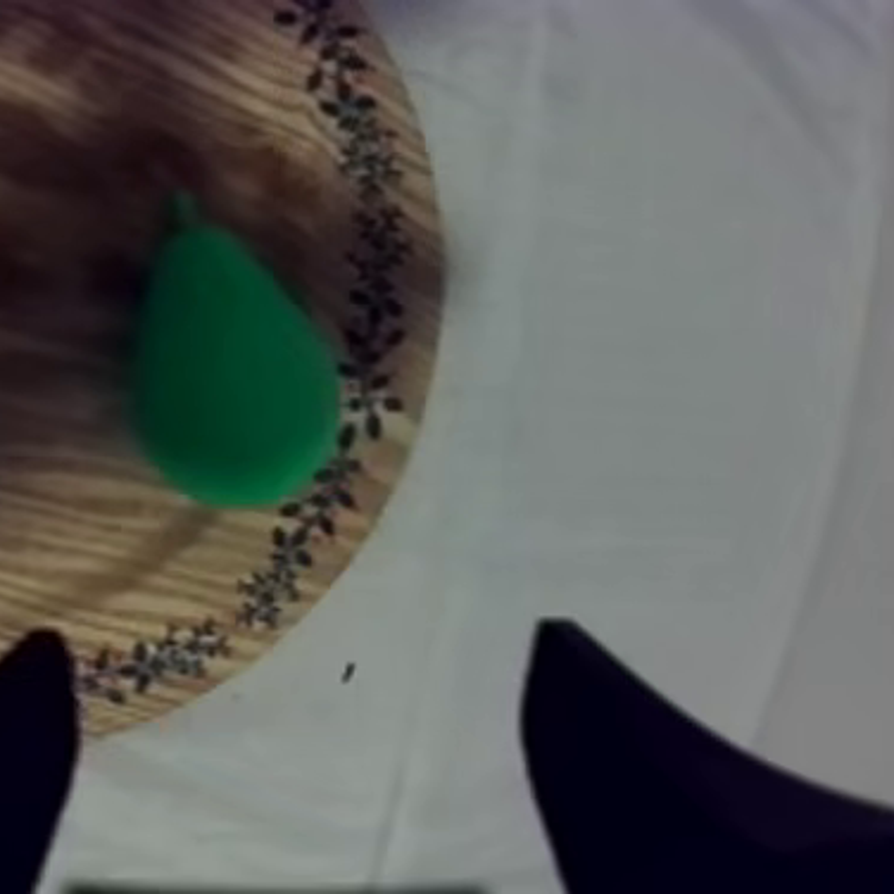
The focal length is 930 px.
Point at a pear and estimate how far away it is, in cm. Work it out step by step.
Pixel: (236, 374)
Edge pixels: (236, 236), (236, 505)
Apparent size = 505 - 236 = 269 px
Physical size ≈ 7.6 cm
Depth = focal length · physical size / apparent size = 930 · 7.6 / 269 = 26.3 cm
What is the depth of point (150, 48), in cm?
25.8
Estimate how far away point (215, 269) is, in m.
0.250
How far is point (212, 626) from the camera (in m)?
0.306
